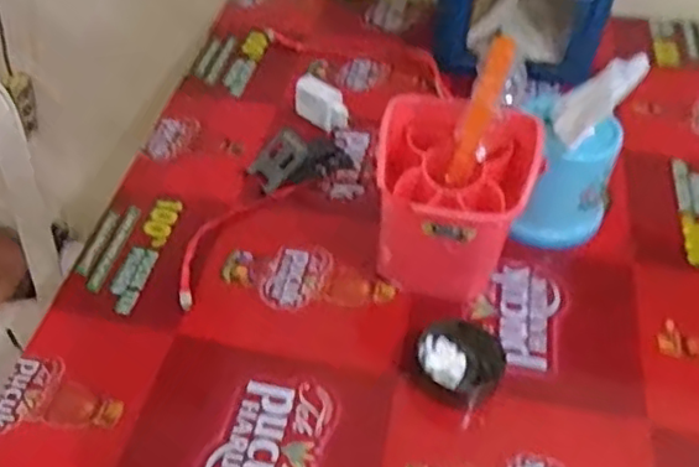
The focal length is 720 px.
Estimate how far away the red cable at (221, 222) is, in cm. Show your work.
Edge pixels: (292, 185), (181, 310)
Real size ≈ 20.3 cm
Apparent size = sqrt((292 - 181)^2 + (310 - 185)^2) = 167 px
Distance = focal length * real size / apparent size = 720 * 20.3 / 167 = 87.5 cm
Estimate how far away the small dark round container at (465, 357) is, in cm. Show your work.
Edge pixels: (415, 362), (506, 362)
Real size ≈ 9.2 cm
Apparent size = 506 - 415 = 91 px
Distance = focal length * real size / apparent size = 720 * 9.2 / 91 = 72.8 cm
